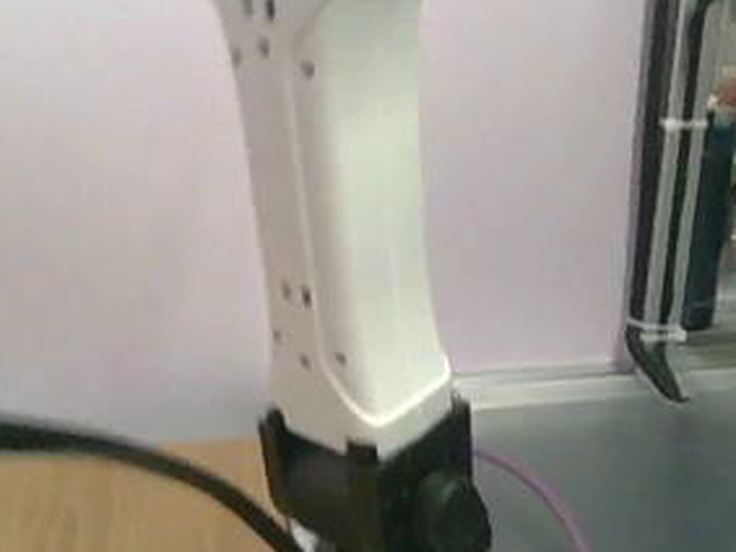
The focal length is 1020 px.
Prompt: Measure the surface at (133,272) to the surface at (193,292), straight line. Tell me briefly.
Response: Best guess: 4.2cm.

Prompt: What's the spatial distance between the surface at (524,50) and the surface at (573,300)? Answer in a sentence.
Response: My estimate is 19.7cm.

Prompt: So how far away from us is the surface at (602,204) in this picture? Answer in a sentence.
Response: The camera is 76.2cm from the surface at (602,204).

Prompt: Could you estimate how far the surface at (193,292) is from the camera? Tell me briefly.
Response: Looks like 74.2cm.

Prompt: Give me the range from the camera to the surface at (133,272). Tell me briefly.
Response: 73.0cm.

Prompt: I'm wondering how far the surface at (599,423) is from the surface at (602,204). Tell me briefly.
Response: Roughly 16.5cm.

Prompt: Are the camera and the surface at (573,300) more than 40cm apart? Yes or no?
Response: Yes

